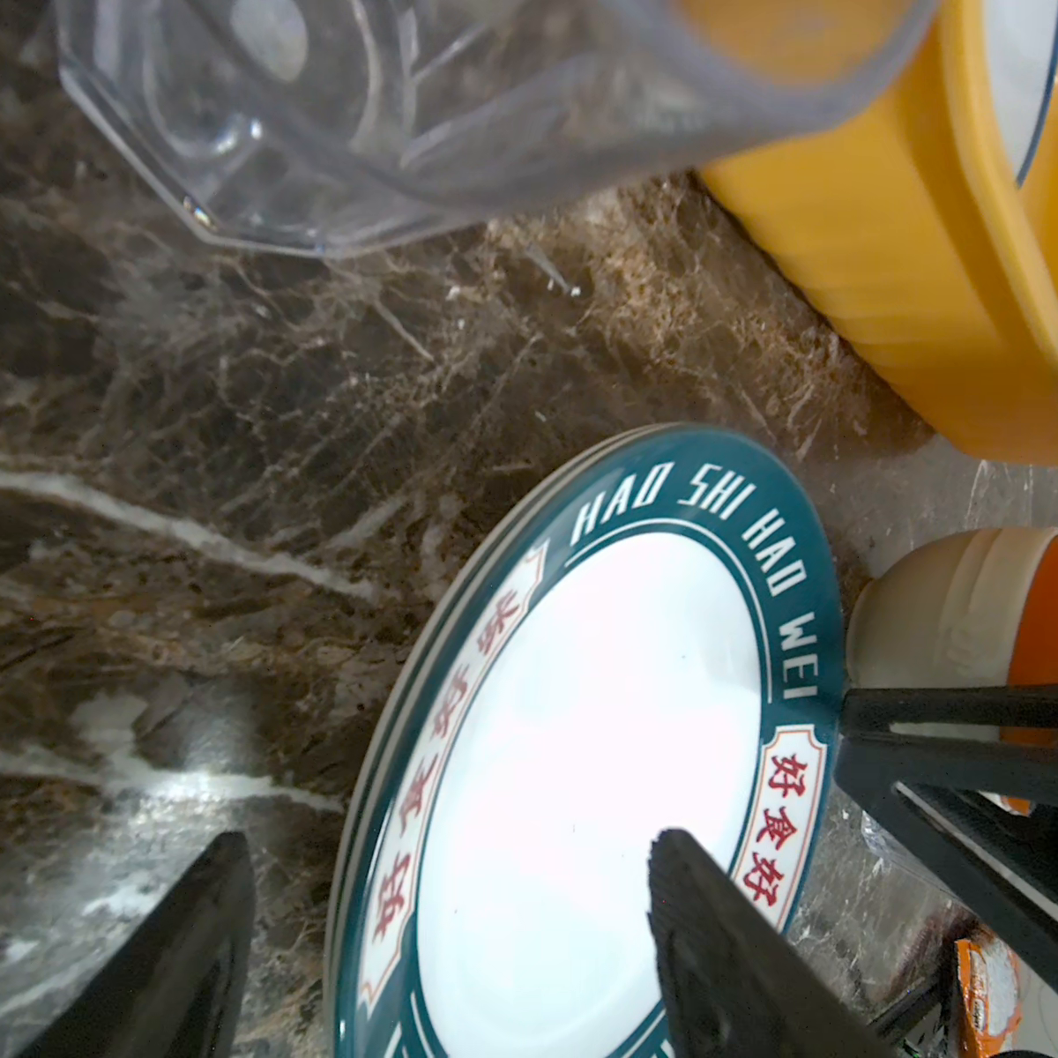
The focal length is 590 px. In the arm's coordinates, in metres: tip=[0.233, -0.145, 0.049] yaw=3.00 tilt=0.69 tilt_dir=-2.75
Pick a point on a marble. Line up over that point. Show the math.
Marble: pixel (60, 490)
Where the gripper would land: (395, 825)
Gap right in the picture ≈ -0.044 m
Gap up in the picture ≈ 0.056 m
Picture right, in the arm's axes = (cos(yaw), sin(yaw)) = (cos(3.00), sin(3.00)) = (-0.990, 0.141)
Picture up, in the arm's axes = (-sin(yaw), cos(yaw)) = (-0.141, -0.990)
Move = gap right · picture right + gap up · picture up = -0.044 · (-0.990, 0.141) + 0.056 · (-0.141, -0.990) = (0.036, -0.062) m
Goal = tip + move = (0.233, -0.145) + (0.036, -0.062) = (0.269, -0.207) m
Distance to move = √(0.036² + (-0.062)²) = 0.072 m
Lined up before moving (within 0.02 m)? 0.072 ≥ 0.02, so no
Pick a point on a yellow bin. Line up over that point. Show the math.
Yellow bin: pixel (1000, 295)
Where the gripper would land: (395, 825)
Gap right in the picture ≈ 0.167 m
Gap up in the picture ≈ 0.100 m
Picture right, in the arm's axes = (cos(yaw), sin(yaw)) = (cos(3.00), sin(3.00)) = (-0.990, 0.141)
Picture up, in the arm's axes = (-sin(yaw), cos(yaw)) = (-0.141, -0.990)
Move = gap right · picture right + gap up · picture up = 0.167 · (-0.990, 0.141) + 0.100 · (-0.141, -0.990) = (-0.179, -0.075) m
Goal = tip + move = (0.233, -0.145) + (-0.179, -0.075) = (0.054, -0.220) m
Distance to move = √((-0.179)² + (-0.075)²) = 0.194 m
Lined up before moving (within 0.02 m)? 0.194 ≥ 0.02, so no
